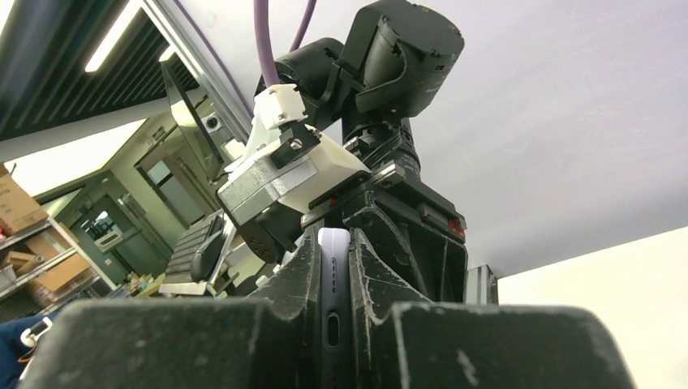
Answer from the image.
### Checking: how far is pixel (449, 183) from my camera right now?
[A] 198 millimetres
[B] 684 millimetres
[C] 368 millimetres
[B]

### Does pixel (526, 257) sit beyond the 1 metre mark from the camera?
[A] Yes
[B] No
[B]

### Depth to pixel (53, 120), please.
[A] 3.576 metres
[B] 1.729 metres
[A]

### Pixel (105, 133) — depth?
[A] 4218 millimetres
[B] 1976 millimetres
[A]

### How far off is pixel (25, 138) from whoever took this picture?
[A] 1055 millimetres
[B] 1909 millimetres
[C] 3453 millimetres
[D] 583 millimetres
[C]

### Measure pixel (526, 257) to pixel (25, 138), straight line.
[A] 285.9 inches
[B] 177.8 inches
[B]

